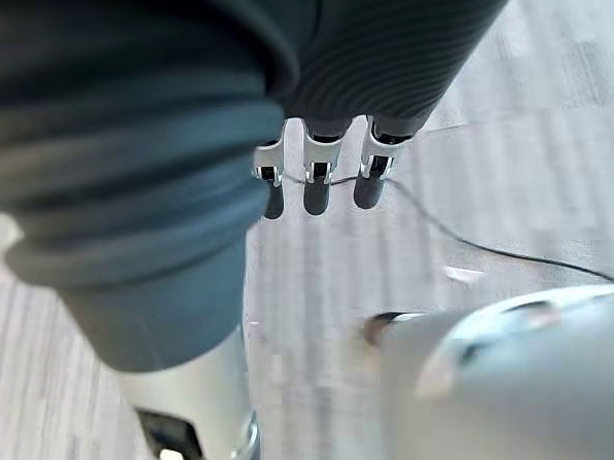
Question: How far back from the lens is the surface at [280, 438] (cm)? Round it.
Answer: The surface at [280, 438] sits 55 cm from the camera.

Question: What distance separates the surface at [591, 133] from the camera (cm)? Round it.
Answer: From where the picture was taken, the surface at [591, 133] is about 53 cm away.

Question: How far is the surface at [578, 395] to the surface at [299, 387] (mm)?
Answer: The actual distance between the surface at [578, 395] and the surface at [299, 387] is close to 502 mm.

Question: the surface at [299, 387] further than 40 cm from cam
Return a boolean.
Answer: true

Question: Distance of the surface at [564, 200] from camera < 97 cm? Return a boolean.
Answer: true

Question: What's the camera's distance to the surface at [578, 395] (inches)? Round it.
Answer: Relative to the camera, the surface at [578, 395] sits at a depth of 5 in.

